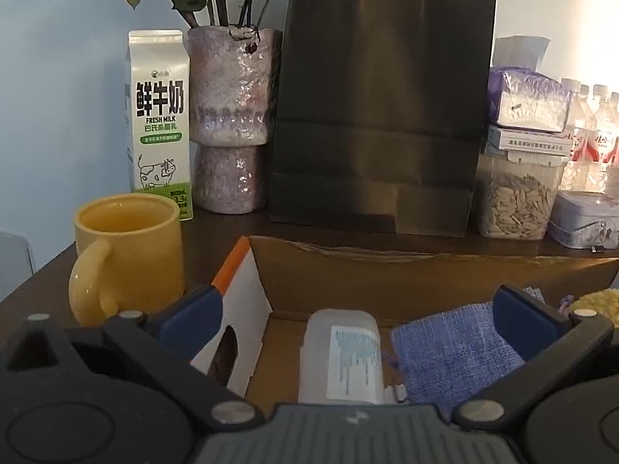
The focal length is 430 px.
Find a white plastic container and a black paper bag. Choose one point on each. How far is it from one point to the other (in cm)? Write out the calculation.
White plastic container: at (342, 353), depth ≈ 20.2 cm
Black paper bag: at (385, 100), depth ≈ 51.2 cm
Offset across the image ≈ 19.2 cm
Depth offset = 51.2 - 20.2 = 31.0 cm
Total distance = √(offset across the image² + depth offset²) = √(19.2² + 31.0²) = 36.5 cm
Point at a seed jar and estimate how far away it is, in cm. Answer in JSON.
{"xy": [518, 197], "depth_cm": 53.0}
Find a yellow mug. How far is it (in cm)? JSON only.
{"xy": [129, 254], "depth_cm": 28.5}
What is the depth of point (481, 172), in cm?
54.3
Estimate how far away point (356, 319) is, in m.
0.233
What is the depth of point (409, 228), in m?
0.543
